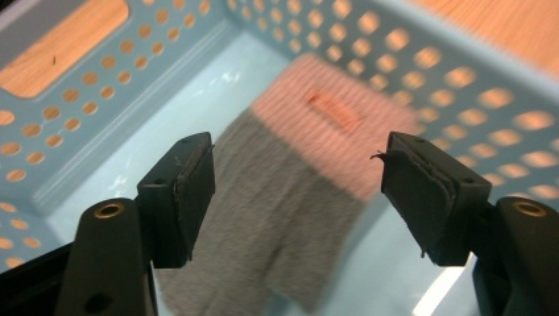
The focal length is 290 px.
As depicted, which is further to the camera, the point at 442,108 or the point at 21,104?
the point at 21,104

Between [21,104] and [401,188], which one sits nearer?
[401,188]

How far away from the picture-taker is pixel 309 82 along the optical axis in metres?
0.163

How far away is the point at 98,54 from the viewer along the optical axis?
16.9cm

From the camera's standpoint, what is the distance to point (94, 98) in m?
0.184

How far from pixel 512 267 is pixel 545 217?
0.70 inches

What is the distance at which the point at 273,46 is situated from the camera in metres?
0.208

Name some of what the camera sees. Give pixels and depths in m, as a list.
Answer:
- cloth (297,178): 0.154 m
- basket floor (164,125): 0.207 m

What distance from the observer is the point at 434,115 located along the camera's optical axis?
0.463ft

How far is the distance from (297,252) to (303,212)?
21mm

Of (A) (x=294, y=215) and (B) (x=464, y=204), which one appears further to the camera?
(A) (x=294, y=215)

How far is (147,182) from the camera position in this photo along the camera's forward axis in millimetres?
71

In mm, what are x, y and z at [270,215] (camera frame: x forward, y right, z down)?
(152, -5, 30)

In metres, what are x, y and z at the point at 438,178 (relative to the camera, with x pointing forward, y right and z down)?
(0.075, 0.042, 0.005)

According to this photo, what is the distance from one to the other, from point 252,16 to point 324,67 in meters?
0.071

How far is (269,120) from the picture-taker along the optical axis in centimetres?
16.1

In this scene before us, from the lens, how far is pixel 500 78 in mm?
104

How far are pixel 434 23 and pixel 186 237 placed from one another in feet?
0.379
